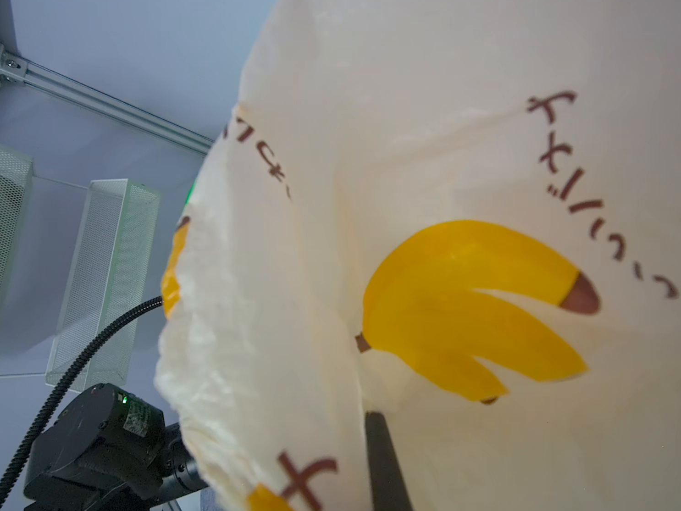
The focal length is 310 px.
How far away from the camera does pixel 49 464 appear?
219mm

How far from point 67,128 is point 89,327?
35.4 cm

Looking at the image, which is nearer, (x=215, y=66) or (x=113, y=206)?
(x=215, y=66)

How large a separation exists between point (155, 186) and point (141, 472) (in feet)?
1.989

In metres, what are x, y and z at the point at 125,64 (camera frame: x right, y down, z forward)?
(-0.361, -0.303, 0.547)

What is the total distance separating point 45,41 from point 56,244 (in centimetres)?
31.1

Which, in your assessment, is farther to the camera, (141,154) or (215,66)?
(141,154)

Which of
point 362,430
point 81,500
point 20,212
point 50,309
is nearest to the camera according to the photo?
point 362,430

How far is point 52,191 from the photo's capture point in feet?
1.947

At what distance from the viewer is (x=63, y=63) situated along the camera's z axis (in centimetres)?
56.7

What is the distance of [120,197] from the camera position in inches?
23.64

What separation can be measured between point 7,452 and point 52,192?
0.411m

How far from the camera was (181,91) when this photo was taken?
23.56 inches

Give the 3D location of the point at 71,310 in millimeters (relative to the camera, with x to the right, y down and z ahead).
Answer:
(-481, 93, 590)

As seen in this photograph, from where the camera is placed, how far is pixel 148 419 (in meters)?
0.252

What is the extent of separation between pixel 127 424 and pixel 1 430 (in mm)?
525

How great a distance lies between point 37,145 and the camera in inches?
23.25

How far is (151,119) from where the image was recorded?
0.689 metres

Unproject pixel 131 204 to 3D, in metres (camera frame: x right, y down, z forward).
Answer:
(-0.348, -0.080, 0.543)

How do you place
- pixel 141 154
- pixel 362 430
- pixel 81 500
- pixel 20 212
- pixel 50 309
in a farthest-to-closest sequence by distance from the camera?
1. pixel 141 154
2. pixel 50 309
3. pixel 20 212
4. pixel 81 500
5. pixel 362 430

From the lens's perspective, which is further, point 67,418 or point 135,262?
point 135,262

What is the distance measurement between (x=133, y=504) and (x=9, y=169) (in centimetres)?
47.4

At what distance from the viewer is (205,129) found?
0.716 meters
